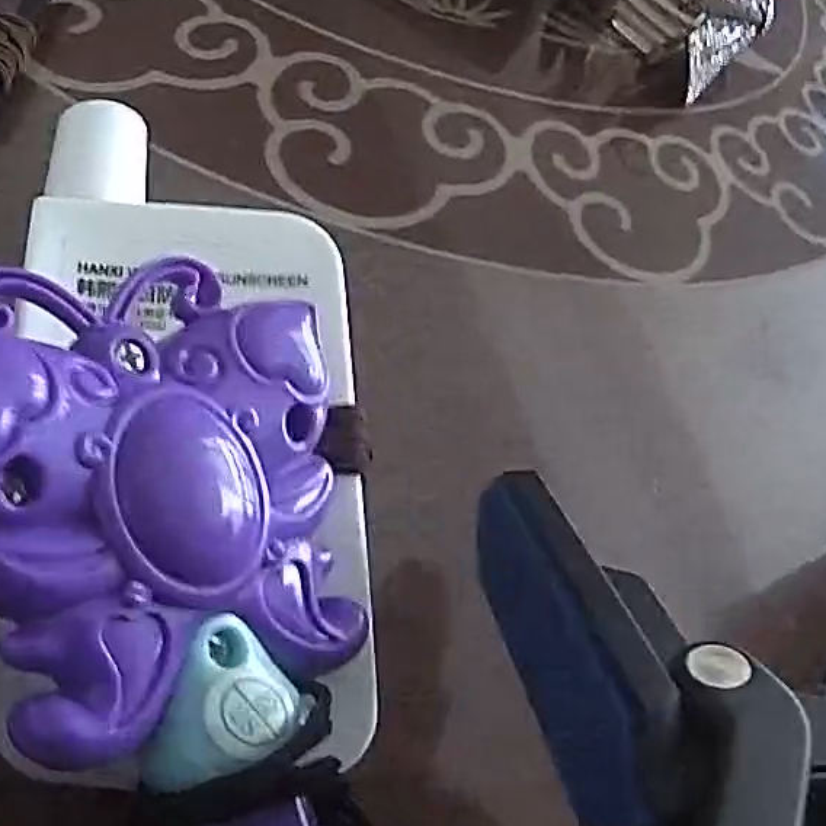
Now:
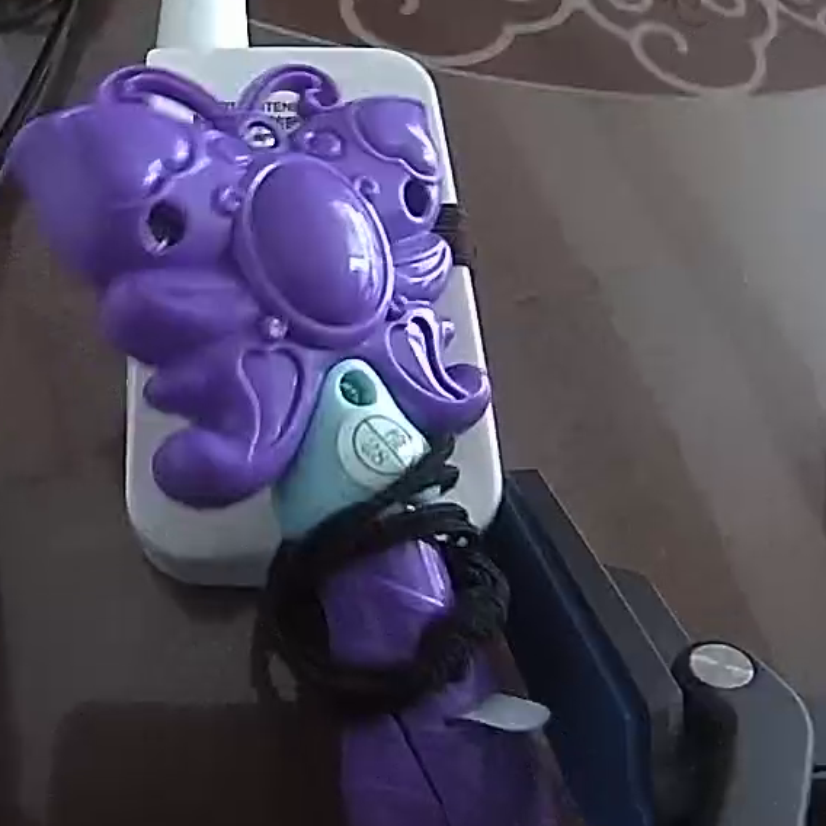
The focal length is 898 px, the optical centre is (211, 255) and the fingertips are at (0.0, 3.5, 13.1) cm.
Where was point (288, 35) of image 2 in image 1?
[205, 178]
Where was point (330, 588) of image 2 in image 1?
out of view
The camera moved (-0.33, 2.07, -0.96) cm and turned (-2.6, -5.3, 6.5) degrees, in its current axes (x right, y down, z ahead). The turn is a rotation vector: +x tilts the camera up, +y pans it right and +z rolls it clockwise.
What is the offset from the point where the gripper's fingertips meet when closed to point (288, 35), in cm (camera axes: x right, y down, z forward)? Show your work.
In image 1: (205, 178)
Lens distortion: small
With the camera's turn undone = (205, 178) rotated by (2.6, 5.3, -6.5) degrees = (277, 133)
Shift in y = 133 - 35 = 98 px
Pixels from centre = 133 - 255 = -122 px
Depth = (focal length * move down - pixels from centre * move ahead) / shift = (898 * 2.07 - (-122) * (-0.96)) / 98 = (1858.86 - 117.12) / 98 = 1741.74 / 98 = 17.8 cm
Right of the camera ≈ 1.6 cm
Down from the camera ≈ -4.5 cm
Offset = (right, down, depth) - fingertips = (1.6, -4.5, 17.8) - (0.0, 3.5, 13.1) = (1.6, -8.0, 4.7) cm
Is that point where the fingertips would close? no
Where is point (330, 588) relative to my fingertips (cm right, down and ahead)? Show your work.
In image 1: out of view, so can't triangulate
Estimated depth ≈ 9.0 cm
Right of the camera ≈ 1.3 cm
Down from the camera ≈ 3.5 cm
Offset = (right, down, depth) - fingertips = (1.3, 3.5, 9.0) - (0.0, 3.5, 13.1) = (1.3, 0.0, -4.1) cm
Is that point where the fingertips would close? maybe
